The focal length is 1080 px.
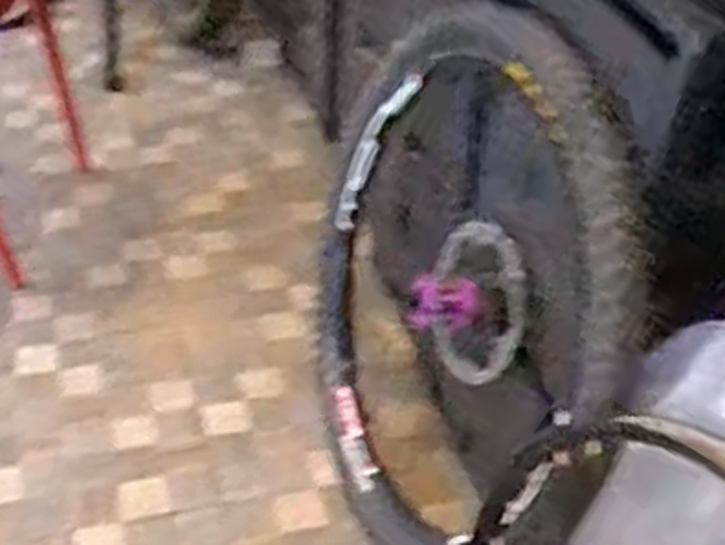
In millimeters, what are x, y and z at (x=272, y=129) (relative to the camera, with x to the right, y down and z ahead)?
(-195, -309, 2348)

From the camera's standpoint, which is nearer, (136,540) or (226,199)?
(136,540)

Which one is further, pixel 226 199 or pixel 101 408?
pixel 226 199

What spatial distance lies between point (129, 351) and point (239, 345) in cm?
17.9

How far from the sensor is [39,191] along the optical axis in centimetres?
204.1

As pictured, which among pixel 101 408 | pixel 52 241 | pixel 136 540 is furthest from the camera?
pixel 52 241

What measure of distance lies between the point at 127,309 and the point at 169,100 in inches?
30.62

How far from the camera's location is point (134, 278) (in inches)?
74.48

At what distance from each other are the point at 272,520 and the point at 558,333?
56.9cm

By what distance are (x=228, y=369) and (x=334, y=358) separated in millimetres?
211

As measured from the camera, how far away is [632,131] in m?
1.032

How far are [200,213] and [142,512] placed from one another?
0.771 metres

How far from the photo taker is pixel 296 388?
5.597ft

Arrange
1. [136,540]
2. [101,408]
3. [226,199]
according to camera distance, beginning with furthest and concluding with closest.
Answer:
1. [226,199]
2. [101,408]
3. [136,540]

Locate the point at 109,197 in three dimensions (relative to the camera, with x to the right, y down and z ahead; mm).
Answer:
(-502, -148, 2130)

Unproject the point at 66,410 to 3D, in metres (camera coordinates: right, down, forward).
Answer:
(-0.448, 0.209, 1.614)

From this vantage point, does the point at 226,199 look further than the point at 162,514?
Yes

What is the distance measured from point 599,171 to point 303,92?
1451mm

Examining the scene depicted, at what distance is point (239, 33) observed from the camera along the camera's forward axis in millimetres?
2638

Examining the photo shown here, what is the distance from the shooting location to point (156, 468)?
5.022ft

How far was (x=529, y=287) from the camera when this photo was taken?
4.070 ft

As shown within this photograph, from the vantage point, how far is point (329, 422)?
1.565 metres

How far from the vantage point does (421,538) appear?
145.9 centimetres
